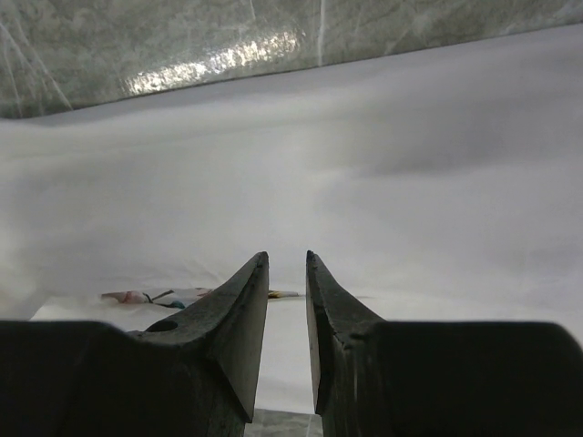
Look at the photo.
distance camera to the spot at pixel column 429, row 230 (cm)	19.3
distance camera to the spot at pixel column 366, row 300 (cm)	22.4
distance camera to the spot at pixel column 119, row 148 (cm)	20.8
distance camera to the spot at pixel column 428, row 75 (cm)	15.7
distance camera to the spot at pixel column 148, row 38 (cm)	17.2
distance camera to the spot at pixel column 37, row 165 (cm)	22.7
